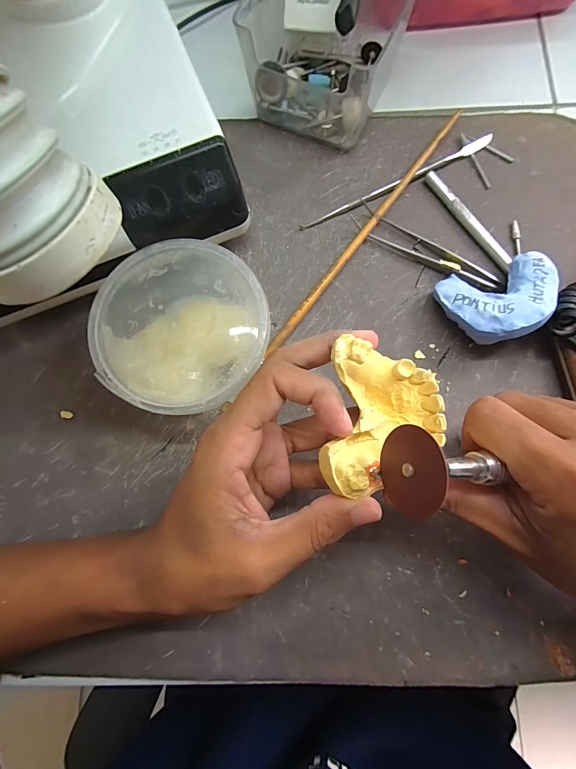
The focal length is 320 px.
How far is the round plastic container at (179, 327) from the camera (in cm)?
20.7
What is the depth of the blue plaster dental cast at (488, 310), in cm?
20.9
